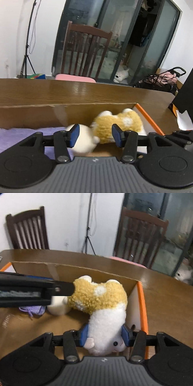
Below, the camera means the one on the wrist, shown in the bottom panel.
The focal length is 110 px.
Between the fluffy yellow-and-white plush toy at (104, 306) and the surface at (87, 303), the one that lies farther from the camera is the surface at (87, 303).
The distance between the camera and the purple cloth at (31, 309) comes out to 178 mm.
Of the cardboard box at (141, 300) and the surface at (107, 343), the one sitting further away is the cardboard box at (141, 300).
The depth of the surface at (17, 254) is 427 mm.
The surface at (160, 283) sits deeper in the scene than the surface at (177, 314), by 92 mm.
